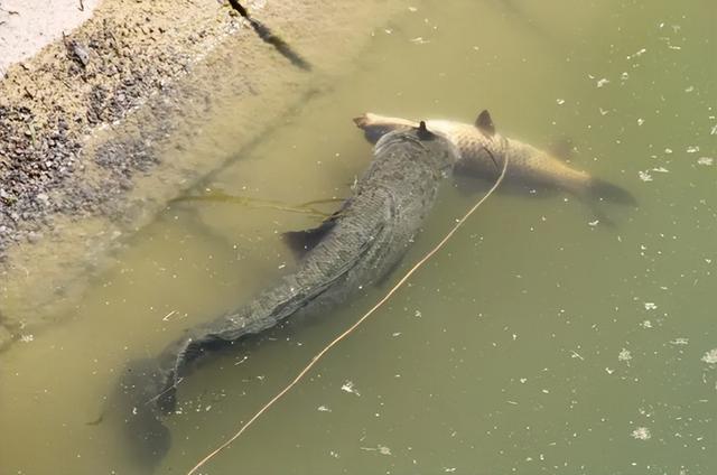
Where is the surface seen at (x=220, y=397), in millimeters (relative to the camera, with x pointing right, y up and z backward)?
(-776, -896, -4070)

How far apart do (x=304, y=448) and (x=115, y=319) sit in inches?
52.2

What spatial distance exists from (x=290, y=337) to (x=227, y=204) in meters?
1.00

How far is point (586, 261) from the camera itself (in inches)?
181

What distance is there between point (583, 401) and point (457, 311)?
89cm

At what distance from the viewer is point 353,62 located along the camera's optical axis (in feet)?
16.7

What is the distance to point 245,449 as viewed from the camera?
158 inches

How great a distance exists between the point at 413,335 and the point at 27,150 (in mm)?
2586

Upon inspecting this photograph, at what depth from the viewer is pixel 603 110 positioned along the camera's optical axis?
16.8ft

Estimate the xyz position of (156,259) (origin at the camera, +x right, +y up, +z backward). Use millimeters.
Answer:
(-1226, -132, -4398)

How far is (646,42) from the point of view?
542 cm

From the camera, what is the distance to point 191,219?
4520 mm

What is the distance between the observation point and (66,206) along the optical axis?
440 cm

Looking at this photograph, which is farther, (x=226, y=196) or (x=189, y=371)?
(x=226, y=196)

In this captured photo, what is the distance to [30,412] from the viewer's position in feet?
13.2

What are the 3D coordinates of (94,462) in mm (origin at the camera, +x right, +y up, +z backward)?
(-1420, -1209, -3904)

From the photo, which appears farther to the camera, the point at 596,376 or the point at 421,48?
the point at 421,48

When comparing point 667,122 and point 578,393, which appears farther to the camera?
point 667,122

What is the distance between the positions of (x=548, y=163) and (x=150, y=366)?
2813mm

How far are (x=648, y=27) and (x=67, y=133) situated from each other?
4.24 meters

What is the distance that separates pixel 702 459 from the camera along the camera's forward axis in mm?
4109
